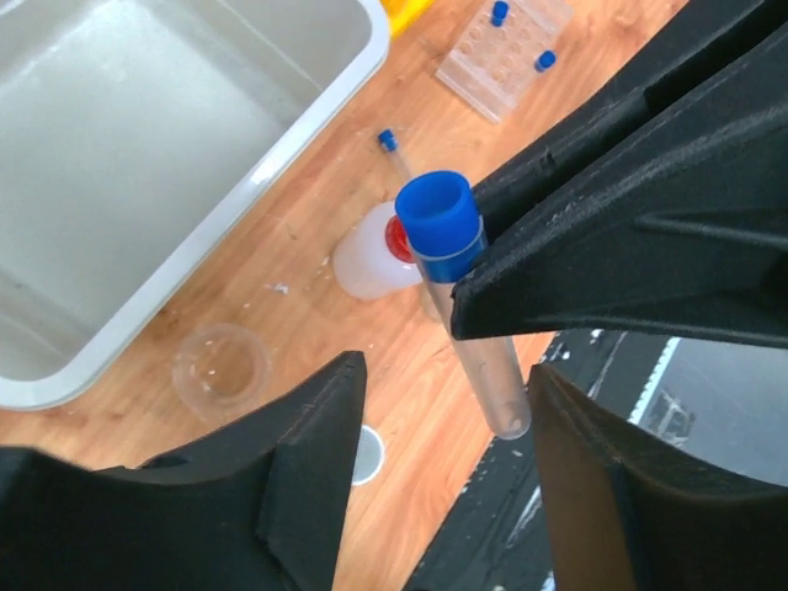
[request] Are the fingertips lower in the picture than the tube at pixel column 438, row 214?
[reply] Yes
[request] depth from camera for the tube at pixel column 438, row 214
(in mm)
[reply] About 83 millimeters
